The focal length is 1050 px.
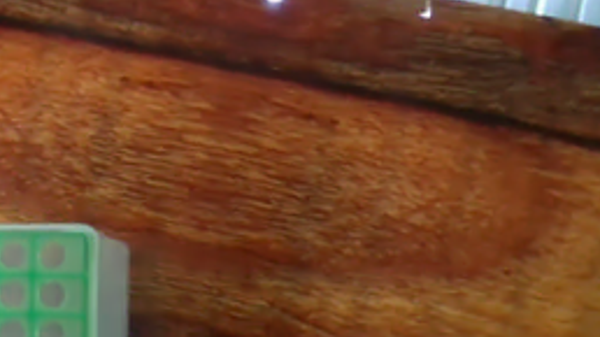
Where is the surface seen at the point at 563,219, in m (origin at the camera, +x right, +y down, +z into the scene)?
(0.143, 0.028, 0.589)

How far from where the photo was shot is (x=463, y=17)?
23.47 inches

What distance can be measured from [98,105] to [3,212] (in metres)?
0.080

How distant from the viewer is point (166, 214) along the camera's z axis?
1.894ft

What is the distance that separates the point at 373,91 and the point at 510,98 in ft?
0.245

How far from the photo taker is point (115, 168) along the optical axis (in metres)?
0.578

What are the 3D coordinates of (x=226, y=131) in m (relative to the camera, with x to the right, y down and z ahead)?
(-0.041, -0.021, 0.583)

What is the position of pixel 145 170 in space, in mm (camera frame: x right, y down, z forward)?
(-86, 1, 579)

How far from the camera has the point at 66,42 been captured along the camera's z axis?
58.3 centimetres

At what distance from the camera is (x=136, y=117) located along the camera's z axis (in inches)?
22.89

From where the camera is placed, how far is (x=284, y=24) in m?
0.591

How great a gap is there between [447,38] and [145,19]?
16.7 centimetres

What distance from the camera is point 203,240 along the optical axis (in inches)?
22.72

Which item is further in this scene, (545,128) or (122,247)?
(545,128)

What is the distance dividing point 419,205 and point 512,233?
53 millimetres

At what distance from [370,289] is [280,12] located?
6.35 inches

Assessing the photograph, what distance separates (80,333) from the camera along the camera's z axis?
0.435 meters

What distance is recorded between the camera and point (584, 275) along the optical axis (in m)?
0.587

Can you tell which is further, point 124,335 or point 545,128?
point 545,128

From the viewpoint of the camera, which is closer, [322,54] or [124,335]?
[124,335]

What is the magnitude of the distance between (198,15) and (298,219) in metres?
0.127
